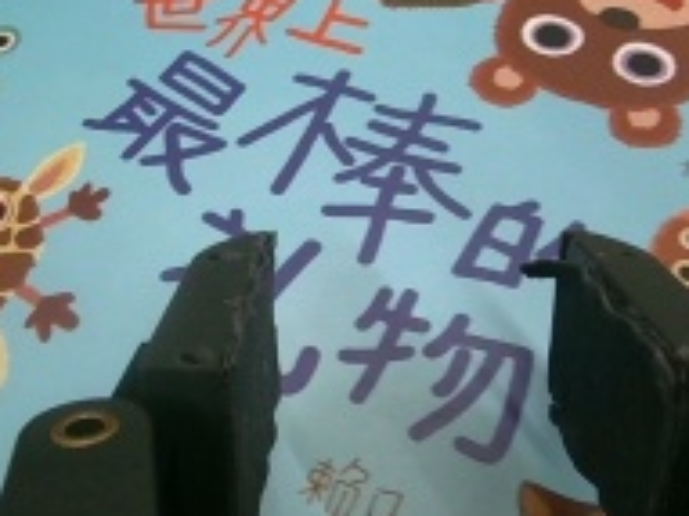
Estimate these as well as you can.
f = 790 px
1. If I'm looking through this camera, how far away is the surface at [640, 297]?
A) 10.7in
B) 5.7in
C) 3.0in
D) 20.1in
C
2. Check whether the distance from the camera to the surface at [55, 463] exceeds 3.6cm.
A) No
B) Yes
B
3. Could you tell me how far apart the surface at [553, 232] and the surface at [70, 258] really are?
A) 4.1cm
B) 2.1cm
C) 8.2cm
C
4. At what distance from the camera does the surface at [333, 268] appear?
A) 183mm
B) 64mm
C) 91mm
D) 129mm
D
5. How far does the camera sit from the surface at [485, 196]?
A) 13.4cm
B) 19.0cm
A
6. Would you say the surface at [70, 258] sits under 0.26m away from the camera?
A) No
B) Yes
B
